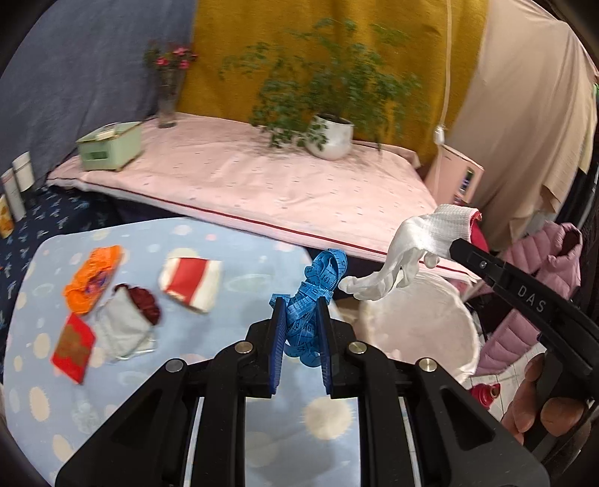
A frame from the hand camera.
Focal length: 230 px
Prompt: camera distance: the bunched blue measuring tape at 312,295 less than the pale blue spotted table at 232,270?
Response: yes

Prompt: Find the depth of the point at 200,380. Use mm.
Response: 62

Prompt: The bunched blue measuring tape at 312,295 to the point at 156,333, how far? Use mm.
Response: 265

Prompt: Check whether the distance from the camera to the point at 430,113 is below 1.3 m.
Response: yes

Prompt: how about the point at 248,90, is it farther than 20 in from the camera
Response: yes

